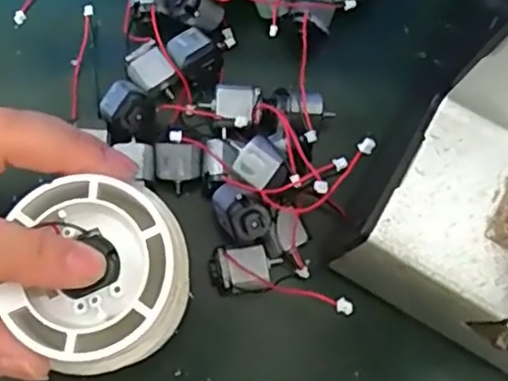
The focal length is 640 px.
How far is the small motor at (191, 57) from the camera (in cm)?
29.2
